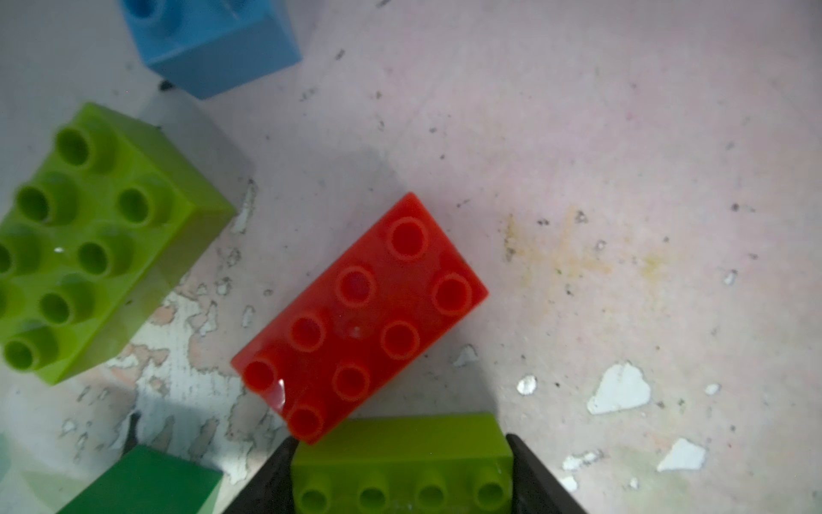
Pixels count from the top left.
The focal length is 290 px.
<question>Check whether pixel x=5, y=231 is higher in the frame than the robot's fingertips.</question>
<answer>Yes.</answer>
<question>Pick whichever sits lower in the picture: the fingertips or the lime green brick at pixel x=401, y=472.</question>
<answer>In the picture, the lime green brick at pixel x=401, y=472 appears lower than the fingertips.</answer>
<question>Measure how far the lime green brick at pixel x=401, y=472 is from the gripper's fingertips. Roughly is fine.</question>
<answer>I estimate 0.02m.</answer>
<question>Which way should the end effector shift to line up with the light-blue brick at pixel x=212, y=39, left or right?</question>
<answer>The light-blue brick at pixel x=212, y=39? left.</answer>
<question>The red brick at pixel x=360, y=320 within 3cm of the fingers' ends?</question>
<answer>no</answer>
